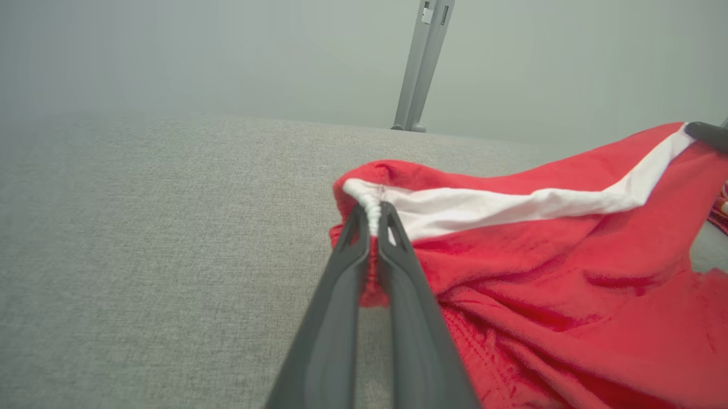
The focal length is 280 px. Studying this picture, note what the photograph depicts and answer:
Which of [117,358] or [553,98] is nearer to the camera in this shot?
[117,358]

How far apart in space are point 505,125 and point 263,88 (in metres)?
0.602

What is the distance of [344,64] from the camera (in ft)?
1.904

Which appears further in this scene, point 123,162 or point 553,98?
point 553,98

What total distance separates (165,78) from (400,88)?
487 mm

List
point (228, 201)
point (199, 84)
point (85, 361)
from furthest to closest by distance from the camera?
point (199, 84) > point (228, 201) > point (85, 361)

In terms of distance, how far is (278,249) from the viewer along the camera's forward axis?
0.608ft

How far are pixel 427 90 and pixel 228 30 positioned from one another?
0.432 metres

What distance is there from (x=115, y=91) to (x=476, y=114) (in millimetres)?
807

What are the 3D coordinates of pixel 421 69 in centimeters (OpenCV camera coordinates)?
(12.5, -28.7, 62.2)

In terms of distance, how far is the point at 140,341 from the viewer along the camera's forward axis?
13.2 centimetres

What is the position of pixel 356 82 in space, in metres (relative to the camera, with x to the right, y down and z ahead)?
(-0.020, -0.252, 0.610)

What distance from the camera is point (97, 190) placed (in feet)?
0.656

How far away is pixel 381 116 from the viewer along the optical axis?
0.675 meters

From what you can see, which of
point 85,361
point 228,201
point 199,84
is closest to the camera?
point 85,361

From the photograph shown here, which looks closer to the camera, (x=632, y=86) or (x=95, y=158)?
(x=95, y=158)

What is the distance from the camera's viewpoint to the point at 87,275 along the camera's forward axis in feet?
0.496

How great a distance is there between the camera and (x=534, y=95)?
67.6cm

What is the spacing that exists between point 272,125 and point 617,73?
81.6cm

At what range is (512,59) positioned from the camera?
2.040 ft

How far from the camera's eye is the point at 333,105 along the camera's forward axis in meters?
0.641

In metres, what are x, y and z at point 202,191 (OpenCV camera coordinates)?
(-0.128, -0.005, 0.217)

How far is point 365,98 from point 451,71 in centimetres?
20.6
